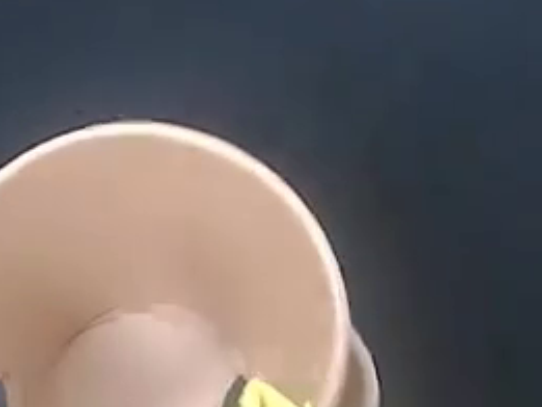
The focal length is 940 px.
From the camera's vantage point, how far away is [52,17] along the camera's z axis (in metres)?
0.395

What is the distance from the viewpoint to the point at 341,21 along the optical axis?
0.416 meters

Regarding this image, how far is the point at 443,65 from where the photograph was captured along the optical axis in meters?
0.415

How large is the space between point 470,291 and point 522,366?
0.033 metres

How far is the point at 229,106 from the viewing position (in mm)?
392

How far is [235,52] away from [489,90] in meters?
0.104

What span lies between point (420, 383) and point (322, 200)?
7.8cm

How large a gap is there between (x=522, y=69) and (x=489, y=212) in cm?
6.7

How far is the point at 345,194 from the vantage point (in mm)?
387

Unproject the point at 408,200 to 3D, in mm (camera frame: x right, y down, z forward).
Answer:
(53, -1, 390)

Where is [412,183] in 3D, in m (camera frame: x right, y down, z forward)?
(0.055, -0.008, 0.393)

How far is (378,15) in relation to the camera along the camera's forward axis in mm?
419

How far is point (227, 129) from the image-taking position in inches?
15.27

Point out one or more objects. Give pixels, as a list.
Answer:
- top cup (129, 289)

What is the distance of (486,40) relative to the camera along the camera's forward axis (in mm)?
423
